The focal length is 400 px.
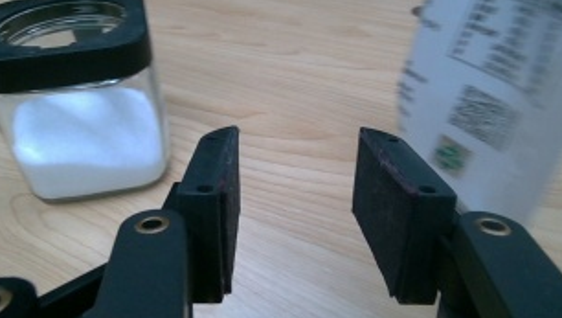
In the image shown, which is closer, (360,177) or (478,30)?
(360,177)

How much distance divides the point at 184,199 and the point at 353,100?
22.2cm

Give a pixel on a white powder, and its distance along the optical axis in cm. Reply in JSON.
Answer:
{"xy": [85, 142], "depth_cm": 18.4}

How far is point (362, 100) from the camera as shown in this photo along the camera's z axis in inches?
11.01

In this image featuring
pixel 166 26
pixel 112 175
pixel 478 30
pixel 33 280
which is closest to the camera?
pixel 478 30

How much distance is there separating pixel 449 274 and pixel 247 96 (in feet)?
0.73

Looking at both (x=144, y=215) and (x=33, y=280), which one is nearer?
(x=144, y=215)

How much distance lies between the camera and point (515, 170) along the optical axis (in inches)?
4.90

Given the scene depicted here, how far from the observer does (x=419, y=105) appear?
0.15 meters

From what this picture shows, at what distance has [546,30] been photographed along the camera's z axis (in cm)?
11.1

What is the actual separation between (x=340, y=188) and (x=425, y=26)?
0.10m

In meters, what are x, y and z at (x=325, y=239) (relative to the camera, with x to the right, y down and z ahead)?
(0.021, 0.037, 0.186)

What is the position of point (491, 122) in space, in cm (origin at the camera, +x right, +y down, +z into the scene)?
(6.6, -1.2, 12.8)

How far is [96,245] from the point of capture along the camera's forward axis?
179mm

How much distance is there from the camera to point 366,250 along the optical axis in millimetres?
181

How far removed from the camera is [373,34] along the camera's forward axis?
0.37 m

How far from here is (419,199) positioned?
0.244 feet
